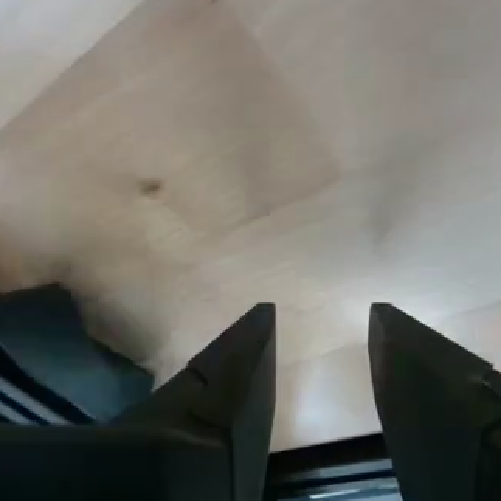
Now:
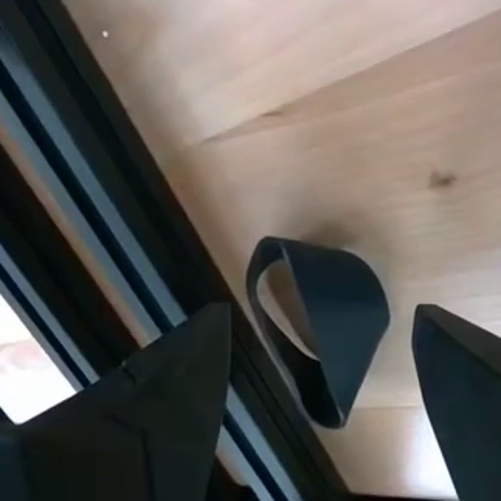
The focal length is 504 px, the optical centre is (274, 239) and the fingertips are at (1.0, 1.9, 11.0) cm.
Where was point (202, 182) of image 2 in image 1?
out of view
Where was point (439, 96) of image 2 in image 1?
[112, 111]
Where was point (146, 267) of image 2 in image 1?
out of view
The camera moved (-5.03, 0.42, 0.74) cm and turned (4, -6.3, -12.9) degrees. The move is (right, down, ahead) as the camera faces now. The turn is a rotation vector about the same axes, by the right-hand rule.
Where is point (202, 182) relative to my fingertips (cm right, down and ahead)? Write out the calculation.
In image 1: out of view, so can't triangulate
Depth by eye ≈ 13.7 cm
Right of the camera = (x - centre x) · depth / focal length = (202 - 274) · 13.7 / 504 = -2.0 cm
Down from the camera = (y - centre y) · depth / focal length = (182 - 239) · 13.7 / 504 = -1.5 cm
Offset = (right, down, depth) - fingertips = (-2.0, -1.5, 13.7) - (1.0, 1.9, 11.0) = (-3.0, -3.4, 2.7) cm
Would closing now pinch that exact spot? no
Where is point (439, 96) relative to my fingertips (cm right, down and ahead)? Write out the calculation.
In image 1: (112, 111)
Lens distortion: small
Without the rotation = (112, 111) rotated by (-4, 6.3, 12.9) degrees = (200, 125)
Shift in x = 200 - 439 = -239 px
Pixels from centre = 200 - 274 = -74 px
Depth = (focal length · move right - pixels from centre · move ahead) / shift = (504 · (-5.03) - (-74) · 0.74) / (-239) = (-2535.12 - (-54.76)) / (-239) = -2480.36 / (-239) = 10.4 cm
Right of the camera = (x - centre x) · depth / focal length = (439 - 274) · 10.4 / 504 = 3.4 cm
Down from the camera = (y - centre y) · depth / focal length = (96 - 239) · 10.4 / 504 = -3.0 cm
Offset = (right, down, depth) - fingertips = (3.4, -3.0, 10.4) - (1.0, 1.9, 11.0) = (2.4, -4.9, -0.6) cm
Would closing now pinch that exact spot? no
